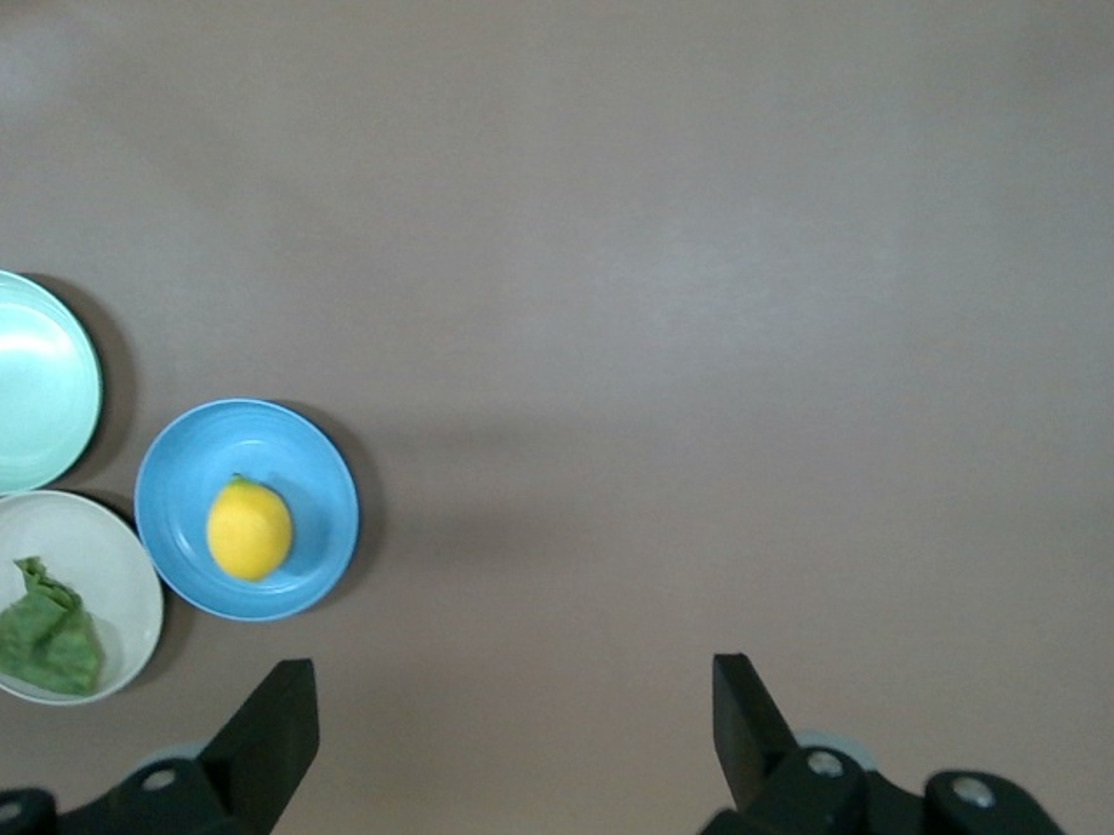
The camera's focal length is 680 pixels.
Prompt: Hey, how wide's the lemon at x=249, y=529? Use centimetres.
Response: 7.3 cm

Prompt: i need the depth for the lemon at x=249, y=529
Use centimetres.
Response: 55.0 cm

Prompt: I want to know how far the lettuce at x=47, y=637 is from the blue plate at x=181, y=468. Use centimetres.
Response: 20.4 cm

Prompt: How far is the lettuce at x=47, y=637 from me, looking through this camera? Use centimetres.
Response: 61.0 cm

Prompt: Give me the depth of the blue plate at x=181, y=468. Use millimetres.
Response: 597 mm

